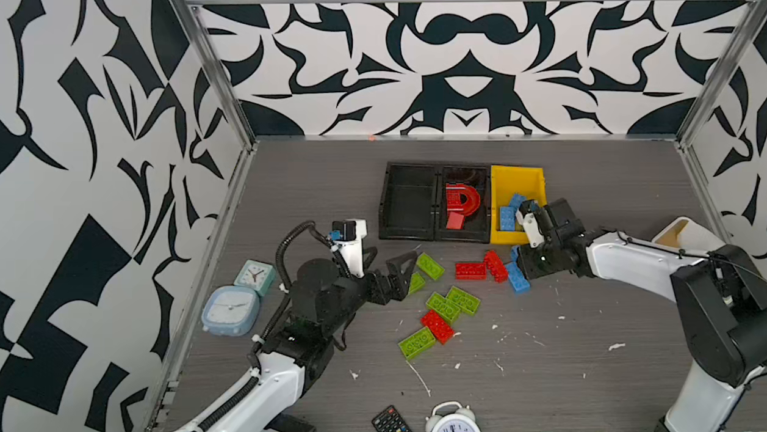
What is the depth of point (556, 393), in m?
0.83
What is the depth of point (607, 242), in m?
0.68
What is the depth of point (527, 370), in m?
0.86
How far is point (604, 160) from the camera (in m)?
1.25
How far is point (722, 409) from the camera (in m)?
0.57
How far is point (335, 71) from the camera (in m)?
1.12
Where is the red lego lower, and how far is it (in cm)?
(443, 332), 88.8 cm
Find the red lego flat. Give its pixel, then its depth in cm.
(465, 270), 97.9 cm
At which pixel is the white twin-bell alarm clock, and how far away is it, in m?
(453, 428), 0.768 m
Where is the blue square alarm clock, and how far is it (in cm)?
(227, 310), 89.8 cm
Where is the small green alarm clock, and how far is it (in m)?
(260, 276), 0.955 m
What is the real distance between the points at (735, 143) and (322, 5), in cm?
99.1
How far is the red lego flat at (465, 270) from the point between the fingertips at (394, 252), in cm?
20.9
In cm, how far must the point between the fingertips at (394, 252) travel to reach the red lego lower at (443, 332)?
19.2
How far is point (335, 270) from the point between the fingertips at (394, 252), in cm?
19.1
